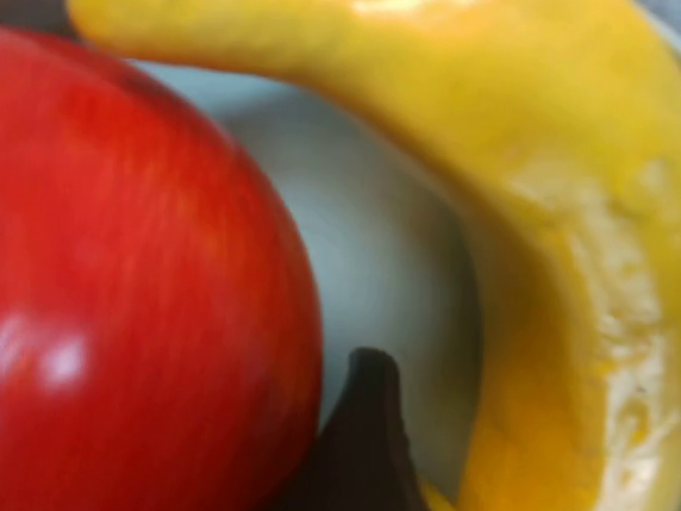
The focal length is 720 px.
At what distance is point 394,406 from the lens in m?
0.097

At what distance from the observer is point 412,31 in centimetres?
7.8

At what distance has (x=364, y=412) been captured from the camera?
0.094m

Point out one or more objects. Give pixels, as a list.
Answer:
- apple [101,297]
- banana [519,144]

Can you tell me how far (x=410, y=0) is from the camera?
7.8 centimetres

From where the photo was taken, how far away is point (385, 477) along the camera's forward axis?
0.078m

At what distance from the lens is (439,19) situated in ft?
0.256

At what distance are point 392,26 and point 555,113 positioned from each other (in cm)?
2.0

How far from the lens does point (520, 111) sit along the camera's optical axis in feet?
0.265

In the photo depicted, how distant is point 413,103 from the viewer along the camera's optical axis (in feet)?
0.268

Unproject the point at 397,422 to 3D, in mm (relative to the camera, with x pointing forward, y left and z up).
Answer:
(92, -7, -21)

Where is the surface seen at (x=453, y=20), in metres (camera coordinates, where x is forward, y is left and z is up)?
(0.078, -0.012, 0.025)
